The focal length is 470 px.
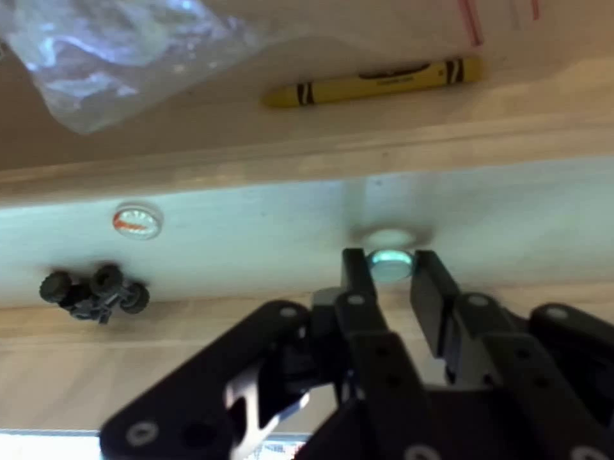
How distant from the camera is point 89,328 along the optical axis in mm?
224

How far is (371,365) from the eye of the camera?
9.3 centimetres

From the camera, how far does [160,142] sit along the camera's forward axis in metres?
0.21

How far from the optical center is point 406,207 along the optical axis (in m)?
0.15

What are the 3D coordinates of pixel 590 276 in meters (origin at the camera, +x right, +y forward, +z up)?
(0.110, 0.185, -0.018)

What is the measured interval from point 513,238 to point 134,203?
0.13 meters

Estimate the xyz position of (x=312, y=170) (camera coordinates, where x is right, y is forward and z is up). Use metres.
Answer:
(0.002, 0.143, 0.018)

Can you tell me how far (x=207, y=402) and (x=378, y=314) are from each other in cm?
5.1

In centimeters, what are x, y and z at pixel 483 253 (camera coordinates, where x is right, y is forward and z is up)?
(6.5, 17.3, -0.9)

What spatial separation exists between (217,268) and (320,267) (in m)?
0.04

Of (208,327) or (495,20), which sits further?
(208,327)

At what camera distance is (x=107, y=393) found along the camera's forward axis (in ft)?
0.69

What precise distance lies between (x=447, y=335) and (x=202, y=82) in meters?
0.14

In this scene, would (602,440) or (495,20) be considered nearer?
(602,440)

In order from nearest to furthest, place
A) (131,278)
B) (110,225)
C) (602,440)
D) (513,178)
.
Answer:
(602,440), (513,178), (110,225), (131,278)

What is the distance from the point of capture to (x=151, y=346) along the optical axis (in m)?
0.22

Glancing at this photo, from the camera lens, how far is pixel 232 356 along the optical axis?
10.2cm

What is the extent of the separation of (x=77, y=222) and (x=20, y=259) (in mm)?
46

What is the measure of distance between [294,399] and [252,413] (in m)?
0.02

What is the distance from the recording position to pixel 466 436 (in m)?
0.08

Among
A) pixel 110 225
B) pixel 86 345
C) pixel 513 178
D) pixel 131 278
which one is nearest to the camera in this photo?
pixel 513 178

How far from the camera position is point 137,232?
0.542ft

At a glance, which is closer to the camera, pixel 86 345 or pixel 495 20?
pixel 495 20
